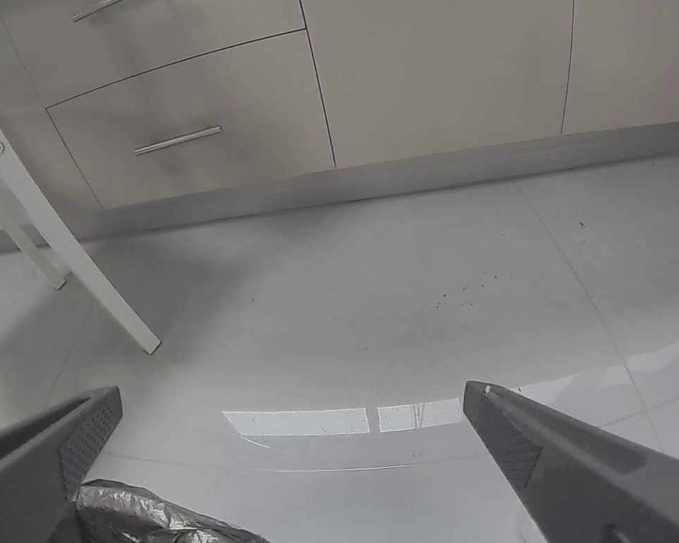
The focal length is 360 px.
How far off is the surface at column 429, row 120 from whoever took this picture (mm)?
504 mm
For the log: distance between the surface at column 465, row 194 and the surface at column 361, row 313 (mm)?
313 mm
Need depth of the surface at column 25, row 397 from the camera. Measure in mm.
456 mm
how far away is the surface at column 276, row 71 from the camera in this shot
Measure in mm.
436 mm
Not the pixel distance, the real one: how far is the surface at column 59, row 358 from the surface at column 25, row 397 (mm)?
90 mm
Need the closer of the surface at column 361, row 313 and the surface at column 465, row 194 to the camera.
The surface at column 361, row 313
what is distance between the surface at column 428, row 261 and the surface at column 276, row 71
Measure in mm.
356 mm
